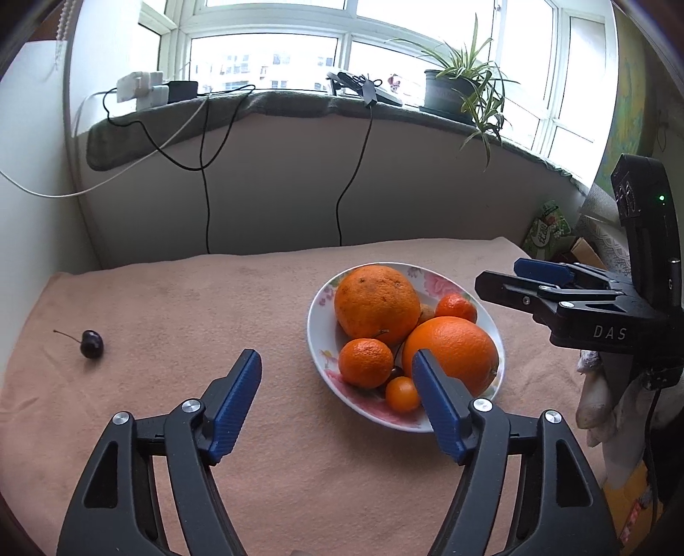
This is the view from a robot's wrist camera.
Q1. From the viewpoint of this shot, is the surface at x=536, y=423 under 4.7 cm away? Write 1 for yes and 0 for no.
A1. 0

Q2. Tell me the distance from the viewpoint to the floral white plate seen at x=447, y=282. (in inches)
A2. About 10.5 in

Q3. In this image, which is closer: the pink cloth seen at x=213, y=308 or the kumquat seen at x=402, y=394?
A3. The kumquat

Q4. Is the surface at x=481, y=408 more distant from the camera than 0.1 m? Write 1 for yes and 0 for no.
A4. 0

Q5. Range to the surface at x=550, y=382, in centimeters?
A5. About 20.1 cm

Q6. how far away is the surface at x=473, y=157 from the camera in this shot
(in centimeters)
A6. About 47.0 cm

